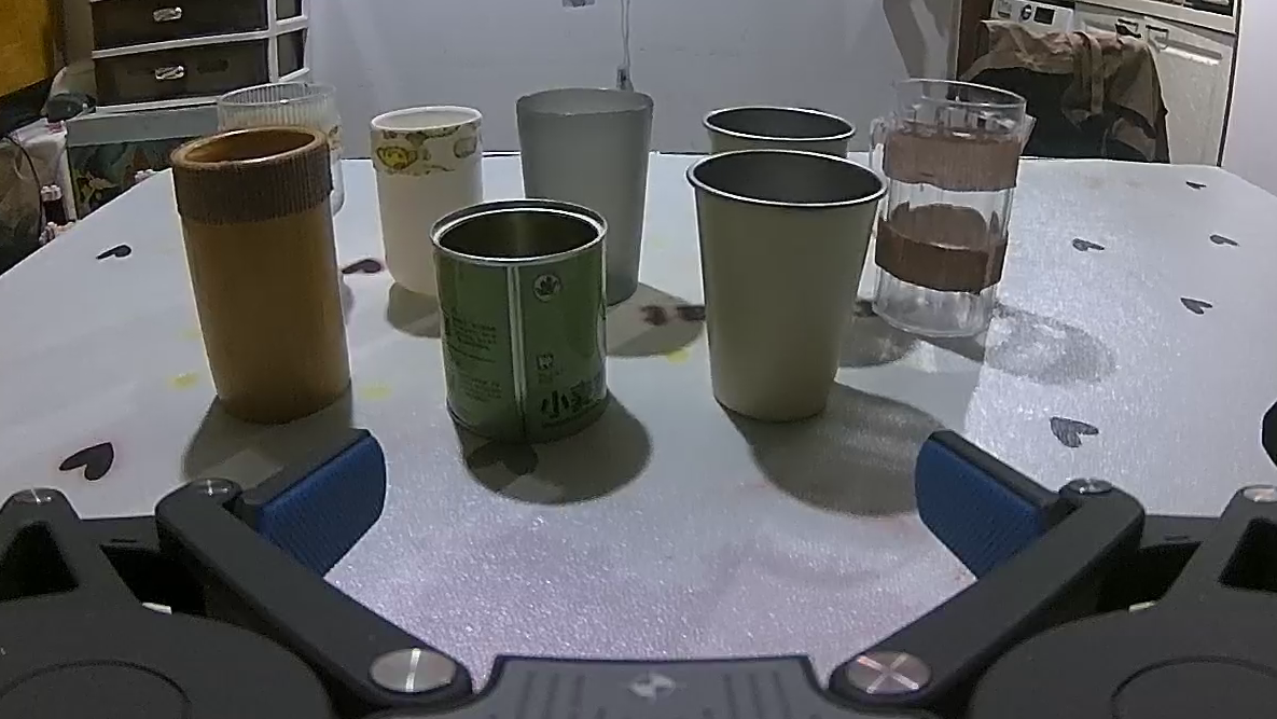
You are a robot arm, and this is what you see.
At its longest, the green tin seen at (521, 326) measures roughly 10.9 cm.
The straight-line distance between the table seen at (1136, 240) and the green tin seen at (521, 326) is 51.3 cm.
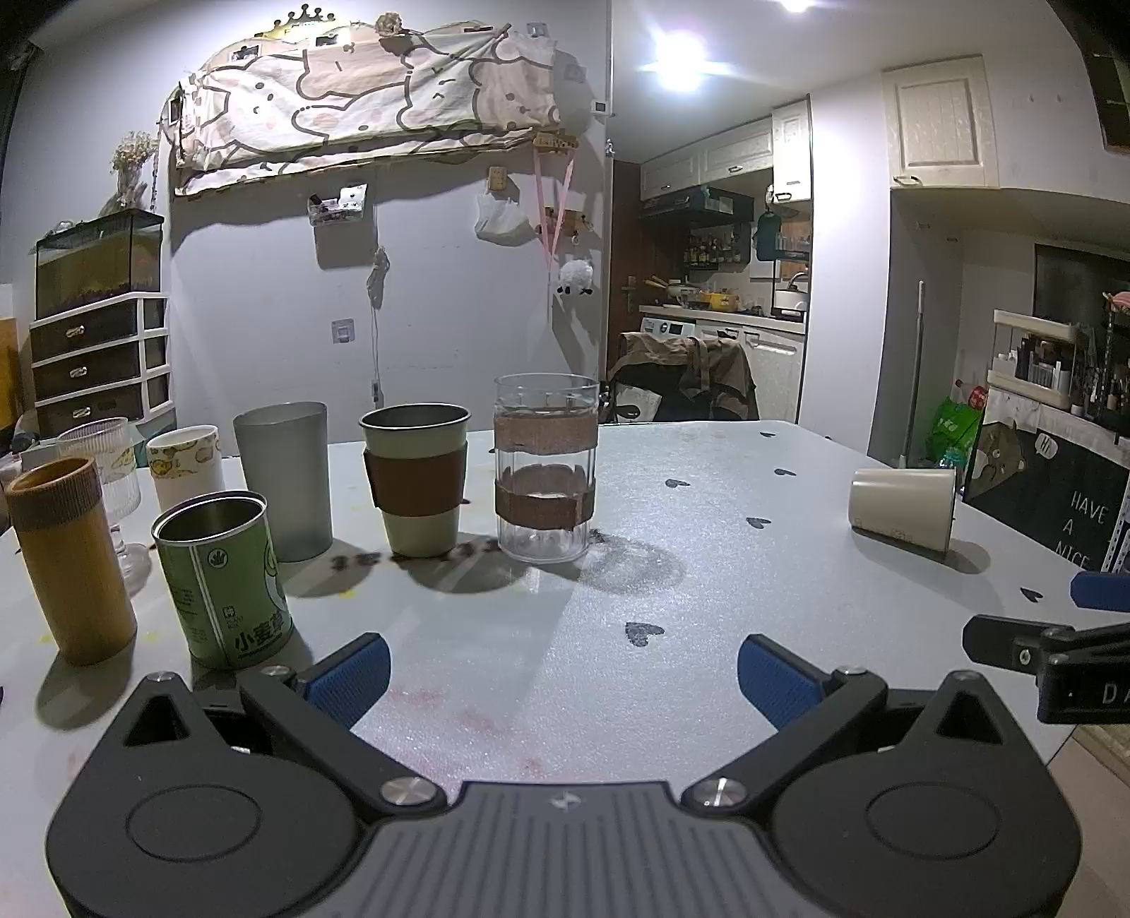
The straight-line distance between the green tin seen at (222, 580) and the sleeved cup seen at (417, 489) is 16.0 cm.
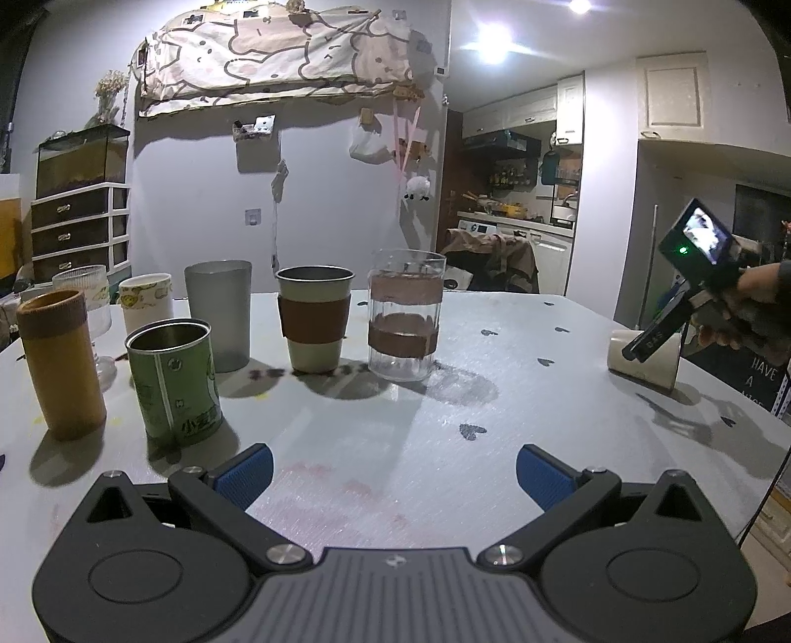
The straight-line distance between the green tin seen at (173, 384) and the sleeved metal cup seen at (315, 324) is 16.4 cm.
